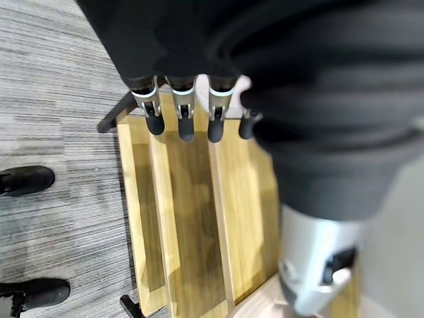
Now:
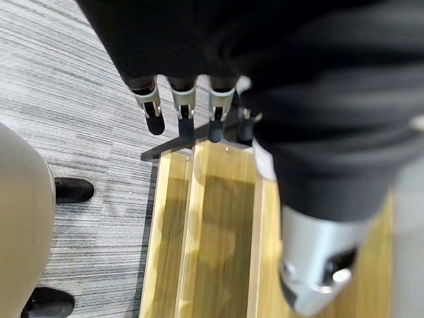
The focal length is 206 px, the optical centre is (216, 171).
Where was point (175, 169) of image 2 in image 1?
[137, 135]
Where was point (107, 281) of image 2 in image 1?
[98, 257]
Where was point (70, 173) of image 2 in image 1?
[22, 162]
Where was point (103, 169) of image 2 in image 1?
[58, 151]
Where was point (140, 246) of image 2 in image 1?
[122, 218]
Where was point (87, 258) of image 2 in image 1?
[70, 242]
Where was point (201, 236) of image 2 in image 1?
[172, 194]
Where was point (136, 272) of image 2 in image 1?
[125, 243]
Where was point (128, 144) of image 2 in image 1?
[79, 117]
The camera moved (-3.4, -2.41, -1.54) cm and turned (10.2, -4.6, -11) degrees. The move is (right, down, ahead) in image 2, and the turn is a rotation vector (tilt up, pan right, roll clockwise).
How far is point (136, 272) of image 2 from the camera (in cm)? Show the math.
Same point in image 1: (125, 243)
Lens distortion: small
With the camera's turn undone = (125, 243) rotated by (-10.2, 4.6, 11) degrees = (122, 265)
Disparity in x = 122 - 136 = -14 px
Pixels from centre = 122 - 216 = -94 px
Depth = (focal length * move right - pixels from centre * move ahead) / disparity = (206 * (-3.4) - (-94) * (-1.54)) / (-14) = (-700.4 - 144.76) / (-14) = -845.16 / (-14) = 60.4 cm
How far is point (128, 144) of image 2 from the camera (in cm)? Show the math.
Same point in image 1: (79, 117)
Lens distortion: small
With the camera's turn undone = (79, 117) rotated by (-10.2, 4.6, 11) degrees = (114, 135)
Disparity in x = 114 - 128 = -14 px
Pixels from centre = 114 - 216 = -102 px
Depth = (focal length * move right - pixels from centre * move ahead) / disparity = (206 * (-3.4) - (-102) * (-1.54)) / (-14) = (-700.4 - 157.08) / (-14) = -857.48 / (-14) = 61.2 cm
